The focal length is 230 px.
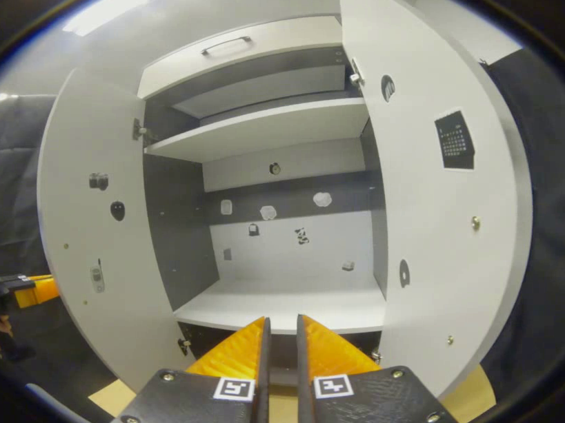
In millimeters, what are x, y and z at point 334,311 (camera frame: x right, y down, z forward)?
(126, 270, 472)

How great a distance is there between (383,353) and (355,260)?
0.324 metres

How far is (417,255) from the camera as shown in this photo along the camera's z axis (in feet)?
0.683

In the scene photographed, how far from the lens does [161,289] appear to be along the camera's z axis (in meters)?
0.437

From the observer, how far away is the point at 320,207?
0.609m

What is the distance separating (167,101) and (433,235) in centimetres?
65.2

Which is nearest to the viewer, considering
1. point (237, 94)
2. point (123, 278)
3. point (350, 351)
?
point (350, 351)

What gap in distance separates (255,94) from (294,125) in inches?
9.37

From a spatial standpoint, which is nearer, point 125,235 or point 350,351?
point 350,351

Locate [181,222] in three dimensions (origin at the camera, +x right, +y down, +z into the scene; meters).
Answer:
(-0.278, 0.030, 0.566)

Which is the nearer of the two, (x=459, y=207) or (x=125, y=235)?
(x=459, y=207)

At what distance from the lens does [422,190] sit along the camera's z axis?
0.181 metres

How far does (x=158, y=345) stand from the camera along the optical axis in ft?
1.212

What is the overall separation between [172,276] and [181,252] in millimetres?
80

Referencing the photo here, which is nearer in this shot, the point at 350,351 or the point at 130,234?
the point at 350,351

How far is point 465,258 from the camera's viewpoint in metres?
0.113

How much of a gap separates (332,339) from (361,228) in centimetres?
52.9

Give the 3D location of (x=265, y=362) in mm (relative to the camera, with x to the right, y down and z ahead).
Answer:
(-8, 79, 80)

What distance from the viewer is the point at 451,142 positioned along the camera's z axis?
110 mm

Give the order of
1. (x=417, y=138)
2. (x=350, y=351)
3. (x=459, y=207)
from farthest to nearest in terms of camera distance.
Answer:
(x=417, y=138) → (x=459, y=207) → (x=350, y=351)

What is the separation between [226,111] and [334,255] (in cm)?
61.9

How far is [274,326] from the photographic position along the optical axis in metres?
0.433

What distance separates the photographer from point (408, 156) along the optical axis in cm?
20.0
